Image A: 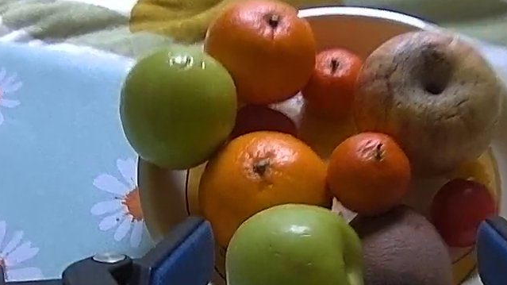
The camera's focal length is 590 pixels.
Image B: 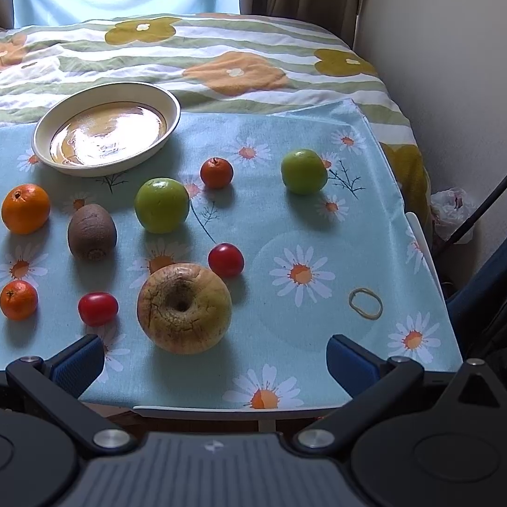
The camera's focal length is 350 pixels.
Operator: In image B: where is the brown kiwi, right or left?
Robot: left
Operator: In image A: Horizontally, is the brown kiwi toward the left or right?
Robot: right
